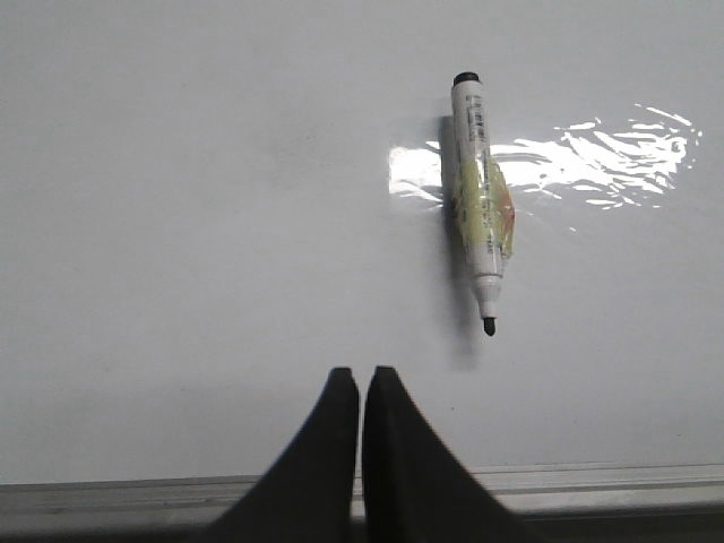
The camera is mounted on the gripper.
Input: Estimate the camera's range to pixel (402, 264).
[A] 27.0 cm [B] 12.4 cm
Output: [A]
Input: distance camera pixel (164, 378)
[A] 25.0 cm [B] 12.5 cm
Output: [A]
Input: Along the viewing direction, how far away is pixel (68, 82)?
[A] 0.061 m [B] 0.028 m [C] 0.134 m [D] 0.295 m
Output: [D]
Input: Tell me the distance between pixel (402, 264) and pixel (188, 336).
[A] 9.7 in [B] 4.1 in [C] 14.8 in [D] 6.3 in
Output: [B]
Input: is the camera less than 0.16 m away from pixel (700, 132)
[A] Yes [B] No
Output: [B]
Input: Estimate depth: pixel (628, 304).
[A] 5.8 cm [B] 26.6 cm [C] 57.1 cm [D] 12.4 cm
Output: [B]
